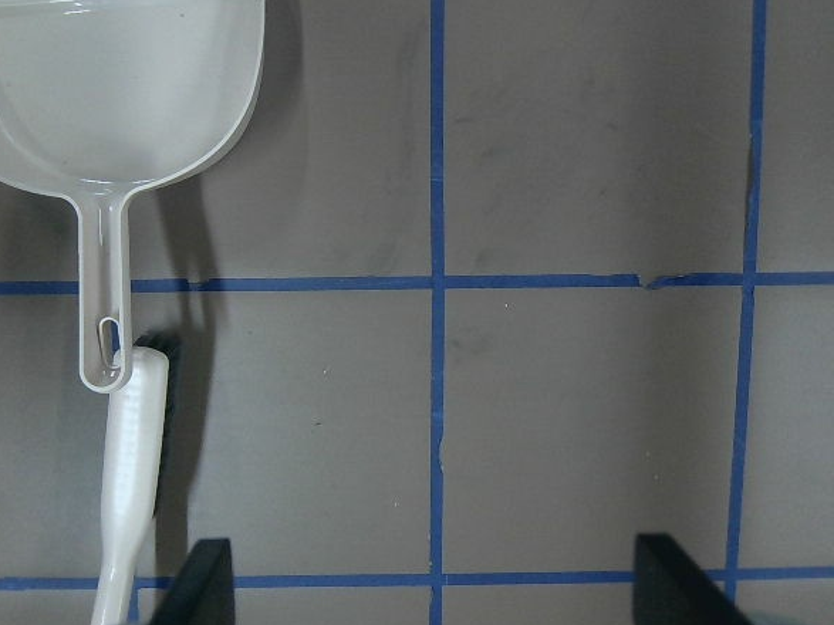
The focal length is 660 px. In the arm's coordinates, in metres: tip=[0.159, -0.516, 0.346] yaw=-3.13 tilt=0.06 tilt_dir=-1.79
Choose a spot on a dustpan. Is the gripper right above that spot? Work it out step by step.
Dustpan: pixel (95, 87)
Going straight down, the gripper lands at: (396, 370)
Offset right in the picture ≈ -0.214 m
Offset up in the picture ≈ 0.213 m
Picture right, in the arm's axes = (cos(yaw), sin(yaw)) = (cos(-3.13), sin(-3.13)) = (-1.000, -0.012)
Picture up, in the arm's axes = (-sin(yaw), cos(yaw)) = (0.012, -1.000)
Move = offset right * picture right + offset up * picture up = -0.214 * (-1.000, -0.012) + 0.213 * (0.012, -1.000) = (0.217, -0.210) m
Target = tip + move = (0.159, -0.516) + (0.217, -0.210) = (0.376, -0.726) m
Distance to move = sqrt(0.217^2 + (-0.210)^2) = 0.302 m
Lined up (within 0.02 m)? 0.302 >= 0.02, so no
